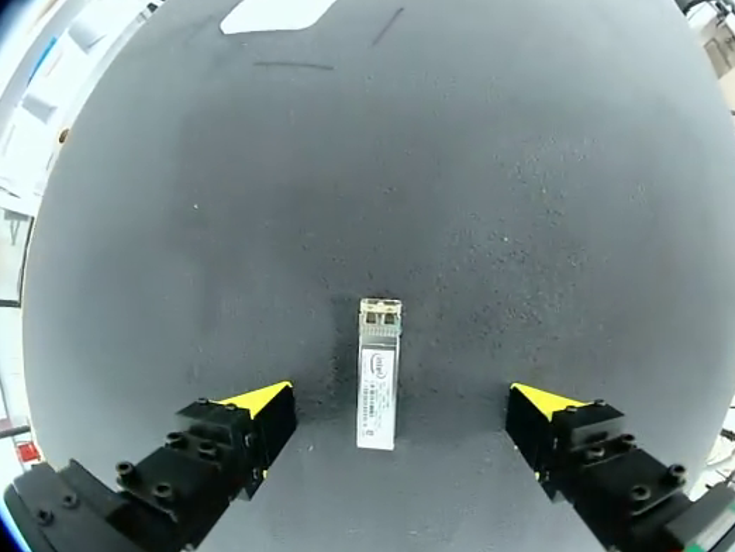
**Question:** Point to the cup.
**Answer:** I can't spot any cup.

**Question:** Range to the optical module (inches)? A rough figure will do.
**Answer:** Around 4 inches.

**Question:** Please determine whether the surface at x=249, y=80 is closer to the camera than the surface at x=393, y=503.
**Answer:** No

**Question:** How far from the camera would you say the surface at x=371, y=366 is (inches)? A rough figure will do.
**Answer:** Its depth is about 4 inches.

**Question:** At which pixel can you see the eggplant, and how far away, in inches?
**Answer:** No eggplant in view, so I can't say.

